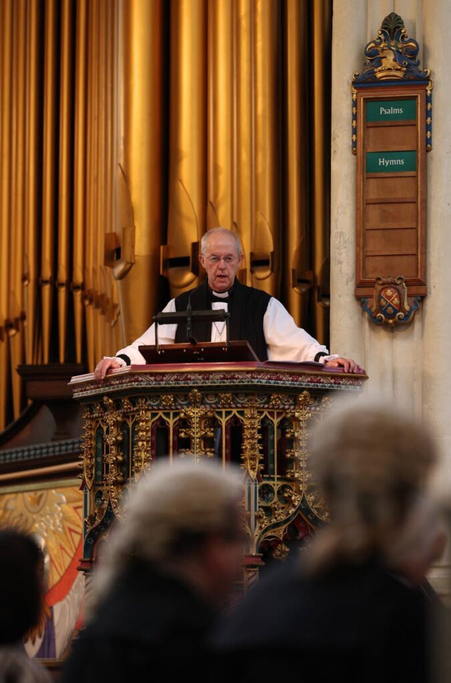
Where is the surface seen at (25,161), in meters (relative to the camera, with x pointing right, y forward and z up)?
(-1.33, 16.71, 1.20)

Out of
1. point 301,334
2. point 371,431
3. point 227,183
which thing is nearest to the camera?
point 371,431

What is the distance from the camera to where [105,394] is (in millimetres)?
9658

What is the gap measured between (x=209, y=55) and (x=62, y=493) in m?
2.66

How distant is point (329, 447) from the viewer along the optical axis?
3892 millimetres

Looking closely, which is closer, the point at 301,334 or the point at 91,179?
the point at 301,334

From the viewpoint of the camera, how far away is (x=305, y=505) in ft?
30.5

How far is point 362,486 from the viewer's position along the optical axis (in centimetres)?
381

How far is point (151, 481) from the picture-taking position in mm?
4235

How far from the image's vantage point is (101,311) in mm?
15722

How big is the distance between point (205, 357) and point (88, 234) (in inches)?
274

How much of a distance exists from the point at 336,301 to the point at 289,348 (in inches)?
59.1

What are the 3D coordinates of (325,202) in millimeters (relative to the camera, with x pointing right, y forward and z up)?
(567, 14160, 785)

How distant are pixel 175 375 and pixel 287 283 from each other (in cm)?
467

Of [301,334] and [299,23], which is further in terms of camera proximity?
[299,23]

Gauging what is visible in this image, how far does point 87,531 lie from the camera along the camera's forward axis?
31.8 feet

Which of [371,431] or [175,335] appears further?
[175,335]

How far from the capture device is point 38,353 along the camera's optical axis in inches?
645

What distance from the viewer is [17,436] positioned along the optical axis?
15.6m

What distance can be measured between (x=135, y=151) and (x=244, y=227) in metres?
0.92

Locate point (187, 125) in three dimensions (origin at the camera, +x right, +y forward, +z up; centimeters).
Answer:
(-21, 1427, 123)

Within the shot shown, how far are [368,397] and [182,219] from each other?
994 centimetres

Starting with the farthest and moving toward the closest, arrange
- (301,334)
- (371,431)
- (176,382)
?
1. (301,334)
2. (176,382)
3. (371,431)
